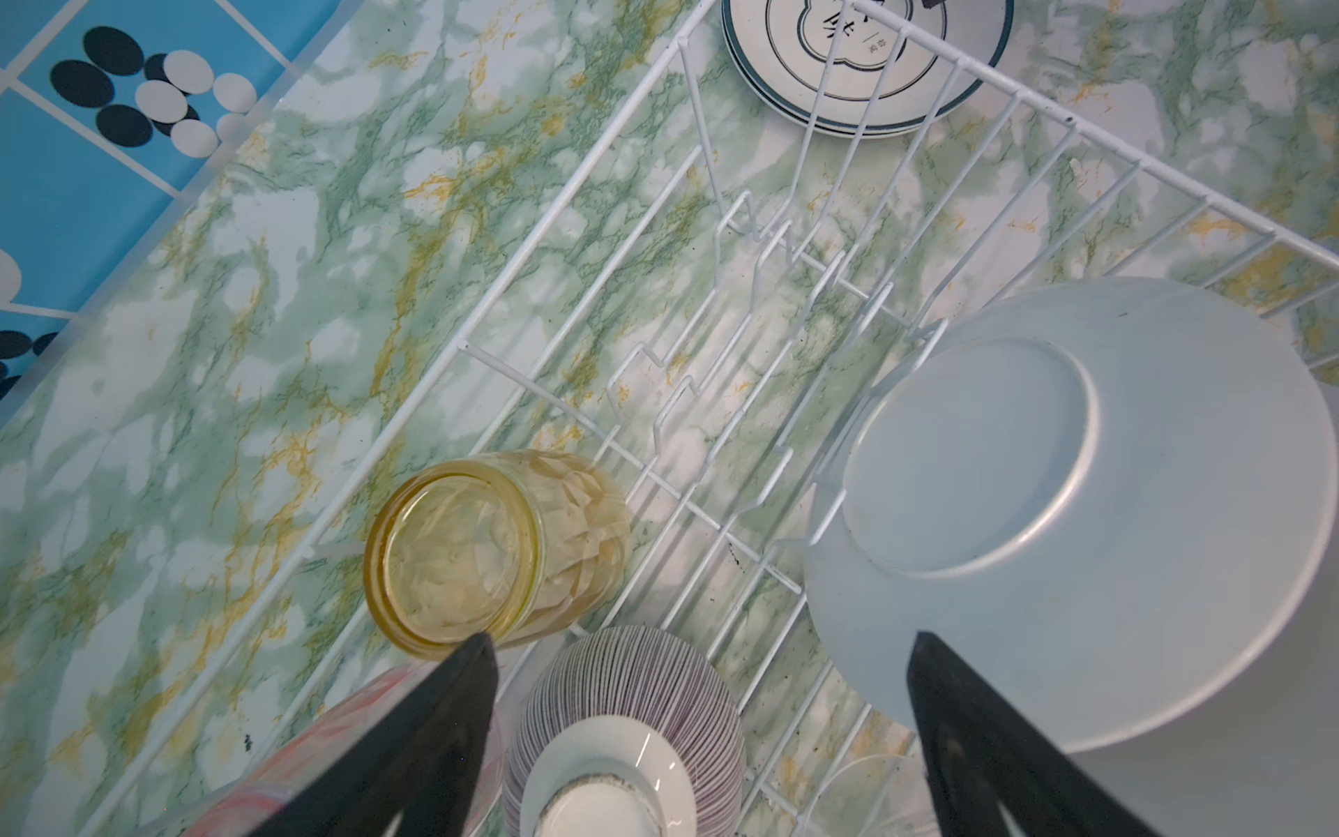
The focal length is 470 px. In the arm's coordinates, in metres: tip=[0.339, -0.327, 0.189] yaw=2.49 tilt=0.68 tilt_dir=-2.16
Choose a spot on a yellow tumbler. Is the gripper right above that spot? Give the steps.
Yellow tumbler: at (493, 551)
Spot straight below the gripper: (710, 555)
Offset right in the image ≈ -0.073 m
Offset up in the image ≈ 0.013 m
Image right, in the arm's axes = (cos(yaw), sin(yaw)) = (cos(2.49), sin(2.49)) = (-0.795, 0.606)
Image up, in the arm's axes = (-sin(yaw), cos(yaw)) = (-0.606, -0.795)
Move = offset right × image right + offset up × image up = -0.073 × (-0.795, 0.606) + 0.013 × (-0.606, -0.795) = (0.050, -0.055) m
Target = tip + move = (0.339, -0.327) + (0.050, -0.055) = (0.389, -0.382) m
Length of the move = √(0.050² + (-0.055)²) = 0.074 m
Lined up (within 0.02 m)? 0.074 ≥ 0.02, so no
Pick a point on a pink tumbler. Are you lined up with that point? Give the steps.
Pink tumbler: at (283, 768)
Spot straight below the gripper: (710, 555)
Offset right in the image ≈ -0.144 m
Offset up in the image ≈ -0.053 m
Image right, in the arm's axes = (cos(yaw), sin(yaw)) = (cos(2.49), sin(2.49)) = (-0.795, 0.606)
Image up, in the arm's axes = (-sin(yaw), cos(yaw)) = (-0.606, -0.795)
Move = offset right × image right + offset up × image up = -0.144 × (-0.795, 0.606) + (-0.053) × (-0.606, -0.795) = (0.147, -0.045) m
Target = tip + move = (0.339, -0.327) + (0.147, -0.045) = (0.486, -0.372) m
Length of the move = √(0.147² + (-0.045)²) = 0.154 m
Lined up (within 0.02 m)? 0.154 ≥ 0.02, so no
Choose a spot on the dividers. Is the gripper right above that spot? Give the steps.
Dividers: at (760, 240)
Spot straight below the gripper: (710, 555)
Offset right in the image ≈ 0.033 m
Offset up in the image ≈ 0.178 m
Image right, in the arm's axes = (cos(yaw), sin(yaw)) = (cos(2.49), sin(2.49)) = (-0.795, 0.606)
Image up, in the arm's axes = (-sin(yaw), cos(yaw)) = (-0.606, -0.795)
Move = offset right × image right + offset up × image up = 0.033 × (-0.795, 0.606) + 0.178 × (-0.606, -0.795) = (-0.134, -0.122) m
Target = tip + move = (0.339, -0.327) + (-0.134, -0.122) = (0.205, -0.449) m
Length of the move = √((-0.134)² + (-0.122)²) = 0.181 m
Lined up (within 0.02 m)? 0.181 ≥ 0.02, so no
